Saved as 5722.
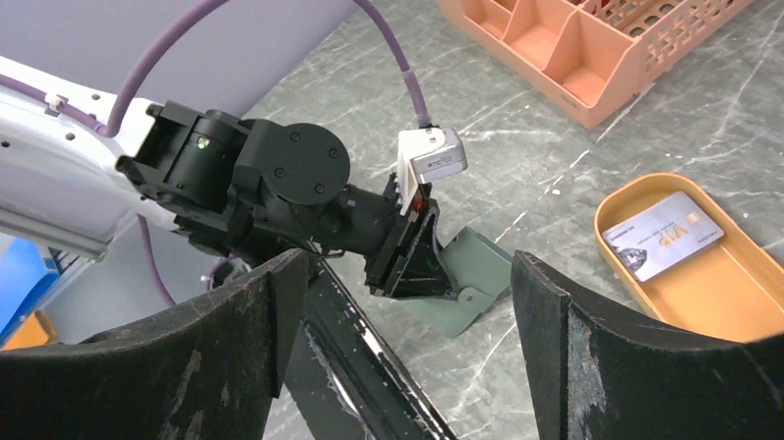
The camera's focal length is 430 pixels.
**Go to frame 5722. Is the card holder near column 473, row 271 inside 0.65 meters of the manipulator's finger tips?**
yes

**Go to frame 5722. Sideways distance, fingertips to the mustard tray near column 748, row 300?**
0.293 meters right

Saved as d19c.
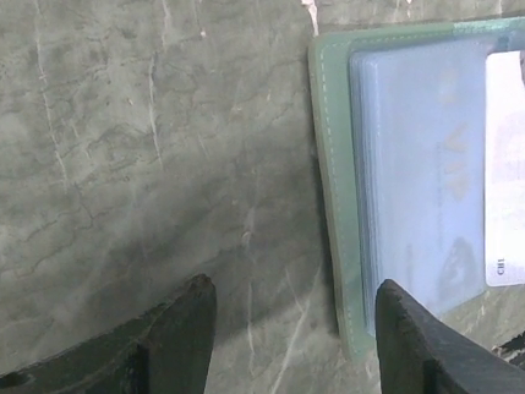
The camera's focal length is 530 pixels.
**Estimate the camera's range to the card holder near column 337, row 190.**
0.163 meters

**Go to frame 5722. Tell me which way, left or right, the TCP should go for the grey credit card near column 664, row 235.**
right

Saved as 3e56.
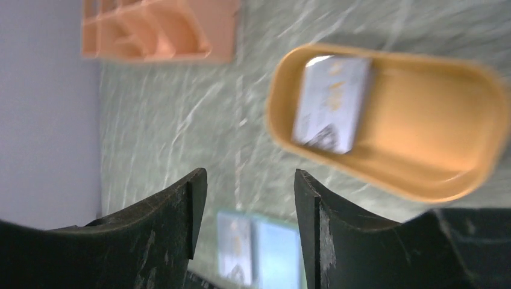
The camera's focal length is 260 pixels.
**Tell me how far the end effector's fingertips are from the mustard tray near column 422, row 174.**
0.162 meters

